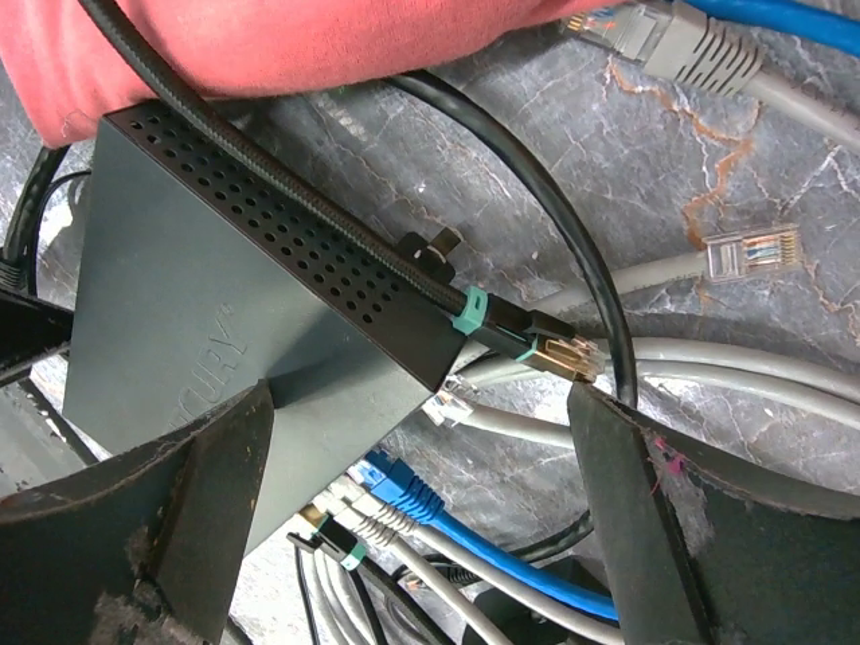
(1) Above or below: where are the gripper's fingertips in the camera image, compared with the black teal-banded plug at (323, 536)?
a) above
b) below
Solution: a
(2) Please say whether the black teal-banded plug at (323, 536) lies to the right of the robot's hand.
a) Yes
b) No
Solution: b
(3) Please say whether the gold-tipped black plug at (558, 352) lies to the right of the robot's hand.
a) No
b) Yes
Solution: b
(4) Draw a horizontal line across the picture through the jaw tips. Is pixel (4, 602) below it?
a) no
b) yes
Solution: b
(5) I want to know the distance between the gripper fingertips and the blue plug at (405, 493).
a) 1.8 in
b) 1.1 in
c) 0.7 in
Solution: a
